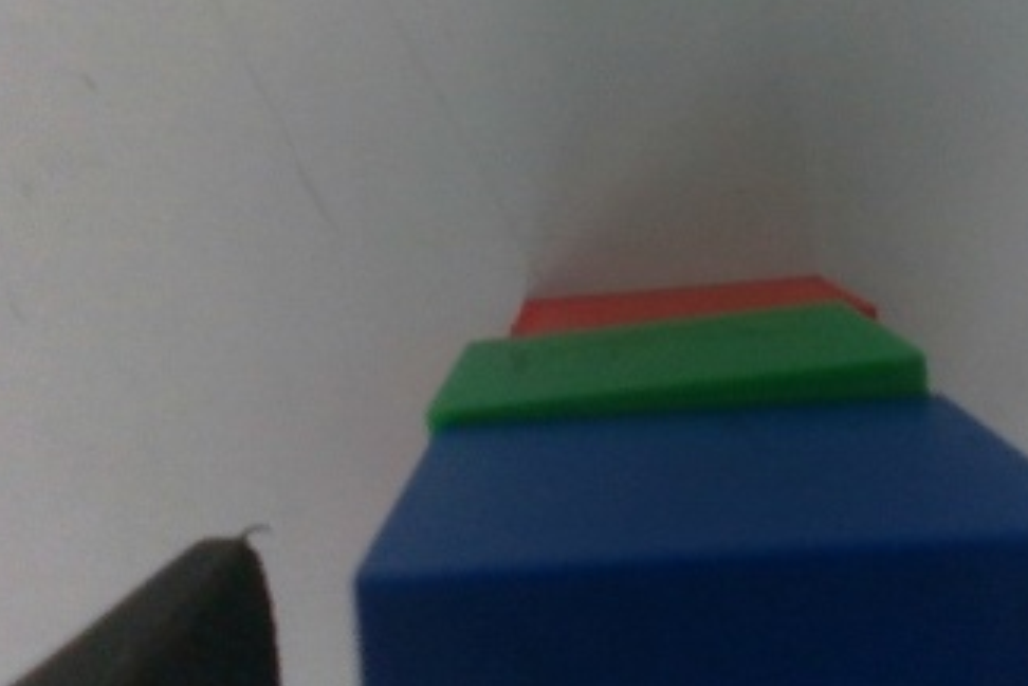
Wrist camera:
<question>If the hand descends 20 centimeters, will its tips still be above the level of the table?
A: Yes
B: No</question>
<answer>B</answer>
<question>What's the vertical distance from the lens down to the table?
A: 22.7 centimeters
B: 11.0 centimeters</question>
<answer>A</answer>
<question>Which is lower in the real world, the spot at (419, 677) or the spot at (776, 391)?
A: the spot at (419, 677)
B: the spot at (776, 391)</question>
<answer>B</answer>
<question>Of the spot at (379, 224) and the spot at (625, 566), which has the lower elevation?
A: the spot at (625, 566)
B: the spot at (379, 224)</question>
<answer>B</answer>
